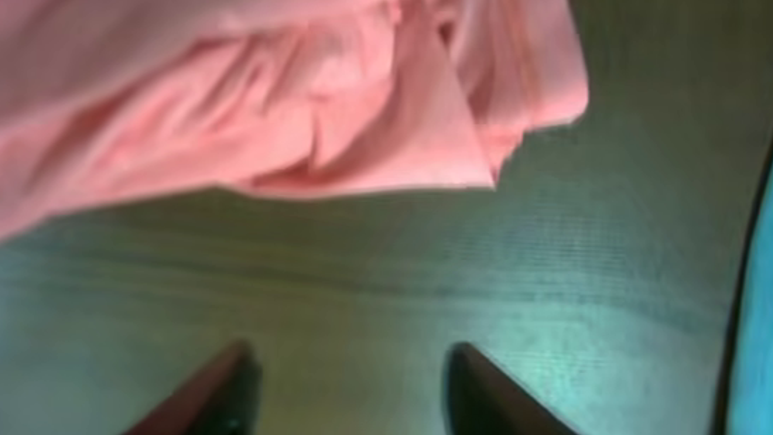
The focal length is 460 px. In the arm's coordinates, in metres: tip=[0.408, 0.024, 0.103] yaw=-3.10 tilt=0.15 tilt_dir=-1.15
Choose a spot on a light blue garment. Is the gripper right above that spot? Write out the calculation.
Light blue garment: pixel (766, 428)
Where the gripper would land: (364, 202)
Gap right in the image ≈ 0.186 m
Gap up in the image ≈ -0.102 m
Image right, in the arm's axes = (cos(yaw), sin(yaw)) = (cos(-3.10), sin(-3.10)) = (-0.999, -0.042)
Image up, in the arm's axes = (-sin(yaw), cos(yaw)) = (0.042, -0.999)
Move = gap right × image right + gap up × image up = 0.186 × (-0.999, -0.042) + (-0.102) × (0.042, -0.999) = (-0.190, 0.094) m
Target = tip + move = (0.408, 0.024) + (-0.190, 0.094) = (0.218, 0.118) m
Length of the move = √((-0.190)² + 0.094²) = 0.212 m
Lined up (within 0.02 m)? 0.212 ≥ 0.02, so no
